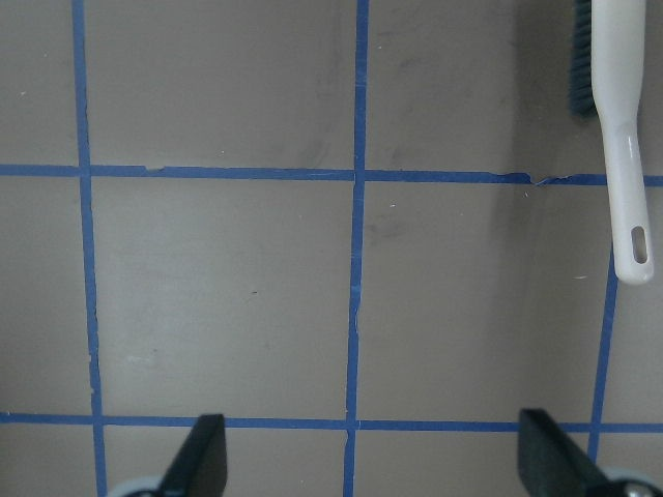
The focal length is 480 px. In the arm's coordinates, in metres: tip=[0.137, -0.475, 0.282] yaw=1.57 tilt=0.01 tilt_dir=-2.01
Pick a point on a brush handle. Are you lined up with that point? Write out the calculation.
Brush handle: at (617, 20)
Where the gripper would land: (349, 283)
Gap right in the image ~ 0.204 m
Gap up in the image ~ 0.207 m
Image right, in the arm's axes = (cos(yaw), sin(yaw)) = (cos(1.57), sin(1.57)) = (0.001, 1.000)
Image up, in the arm's axes = (-sin(yaw), cos(yaw)) = (-1.000, 0.001)
Move = gap right * image right + gap up * image up = 0.204 * (0.001, 1.000) + 0.207 * (-1.000, 0.001) = (-0.207, 0.204) m
New position = tip + move = (0.137, -0.475) + (-0.207, 0.204) = (-0.070, -0.271) m
Length of the move = sqrt((-0.207)**2 + 0.204**2) = 0.291 m
Lined up (within 0.02 m)? 0.291 >= 0.02, so no
